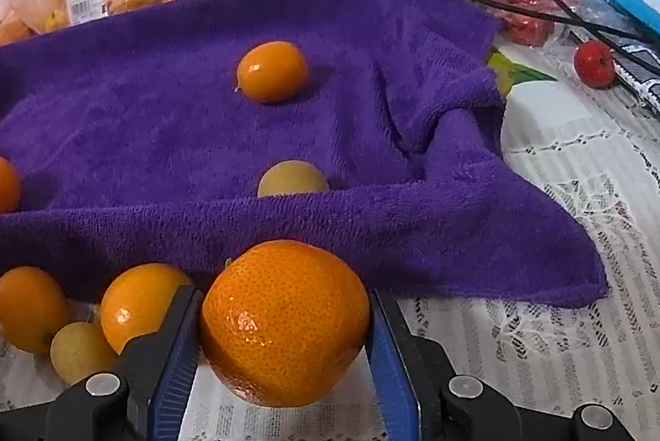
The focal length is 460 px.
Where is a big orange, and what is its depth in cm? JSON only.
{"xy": [285, 315], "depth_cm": 9.7}
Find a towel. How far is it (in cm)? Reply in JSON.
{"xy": [126, 129], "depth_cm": 24.4}
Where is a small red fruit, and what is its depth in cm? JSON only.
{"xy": [593, 55], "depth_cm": 20.7}
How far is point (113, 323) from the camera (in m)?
0.132
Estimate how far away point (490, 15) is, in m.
0.244
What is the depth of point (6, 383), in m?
0.142
